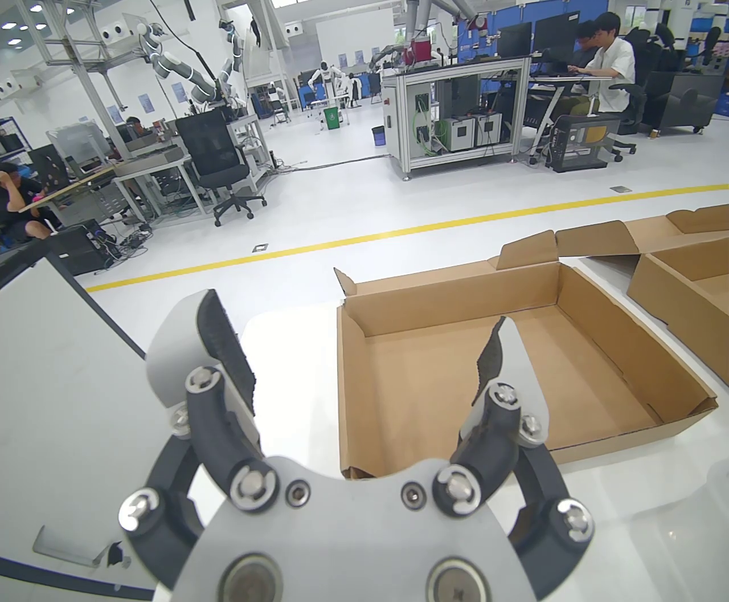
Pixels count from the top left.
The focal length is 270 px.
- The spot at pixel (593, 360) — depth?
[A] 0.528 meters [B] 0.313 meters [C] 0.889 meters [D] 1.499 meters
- [B] 0.313 meters
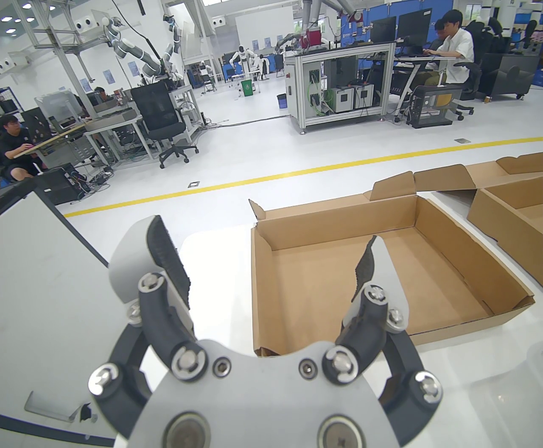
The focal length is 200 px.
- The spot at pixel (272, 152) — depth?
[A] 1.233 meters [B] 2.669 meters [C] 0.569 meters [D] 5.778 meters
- [B] 2.669 meters
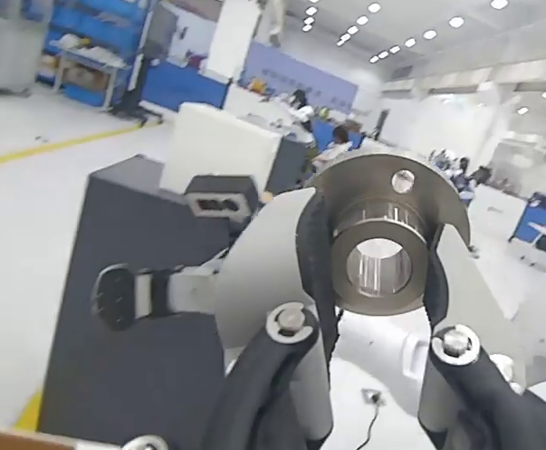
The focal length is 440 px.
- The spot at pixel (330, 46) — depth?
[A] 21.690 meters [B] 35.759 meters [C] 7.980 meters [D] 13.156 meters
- [C] 7.980 meters
